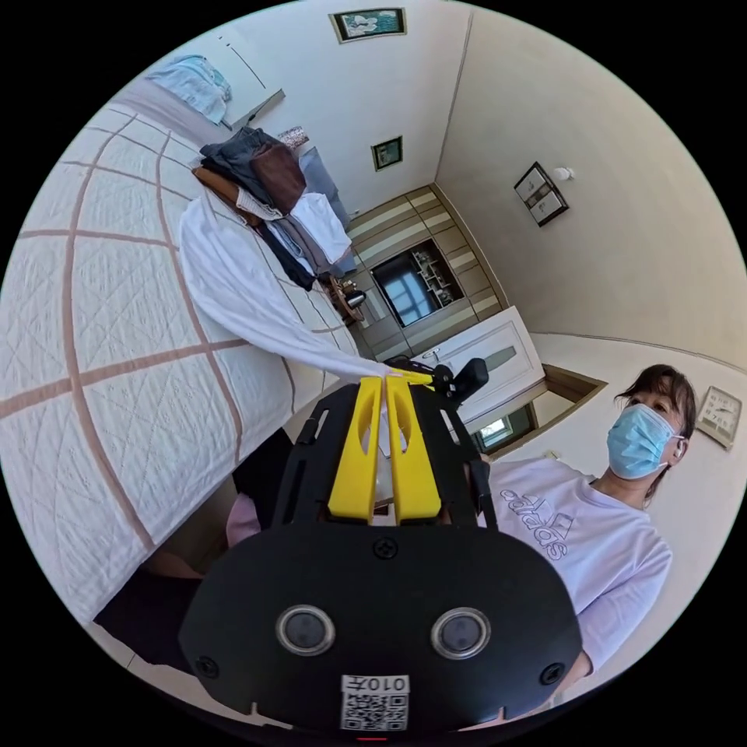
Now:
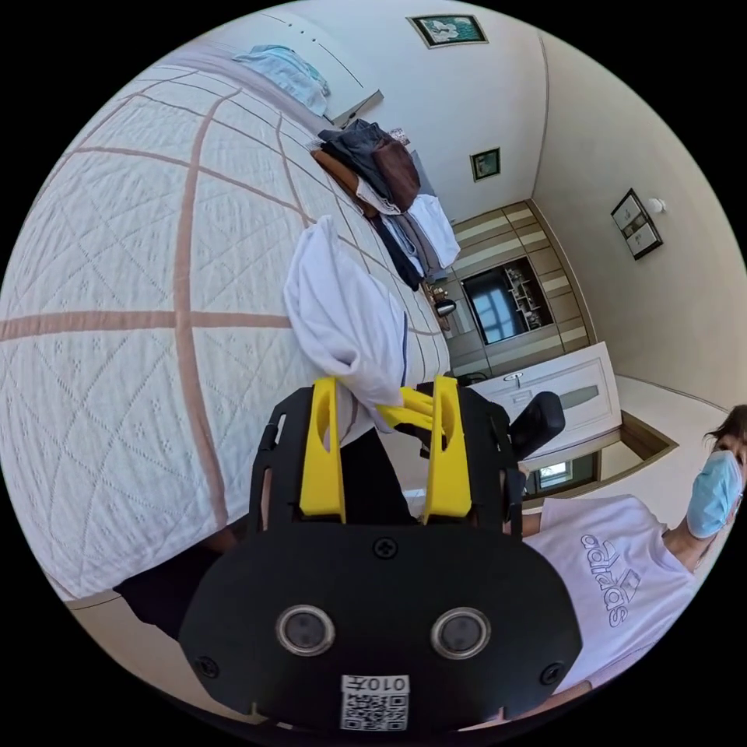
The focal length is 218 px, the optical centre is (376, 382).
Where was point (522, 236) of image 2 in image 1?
[426, 219]
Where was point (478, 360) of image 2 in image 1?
[397, 343]
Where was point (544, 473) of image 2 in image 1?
[485, 433]
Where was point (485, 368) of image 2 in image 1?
[406, 349]
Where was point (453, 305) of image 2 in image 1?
[362, 295]
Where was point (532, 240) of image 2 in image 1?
[437, 222]
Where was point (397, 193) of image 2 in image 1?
[277, 197]
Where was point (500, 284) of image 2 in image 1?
[410, 267]
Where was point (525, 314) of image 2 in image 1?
[436, 293]
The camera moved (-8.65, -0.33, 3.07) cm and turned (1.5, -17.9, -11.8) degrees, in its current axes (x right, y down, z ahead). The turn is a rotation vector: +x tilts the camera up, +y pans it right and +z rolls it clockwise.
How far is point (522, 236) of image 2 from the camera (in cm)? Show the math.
In image 1: (426, 219)
Lens distortion: too large to triangulate
Depth ≈ 267.8 cm
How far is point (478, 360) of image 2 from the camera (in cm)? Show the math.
In image 1: (397, 343)
Lens distortion: small
Without the rotation = (397, 343) rotated by (-1.5, 17.9, 11.8) degrees = (478, 359)
Shift in y = 359 − 360 = -1 px, too small to triangulate
Depth ≈ 348.7 cm
